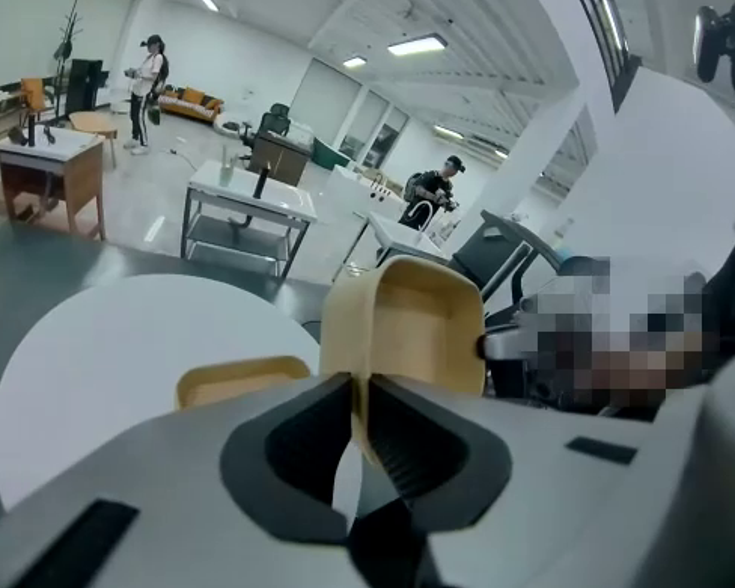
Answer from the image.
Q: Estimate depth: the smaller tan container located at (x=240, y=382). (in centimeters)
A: 26
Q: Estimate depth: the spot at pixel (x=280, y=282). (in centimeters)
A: 137
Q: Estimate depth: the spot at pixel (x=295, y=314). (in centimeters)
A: 125
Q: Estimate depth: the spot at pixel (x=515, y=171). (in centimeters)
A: 151
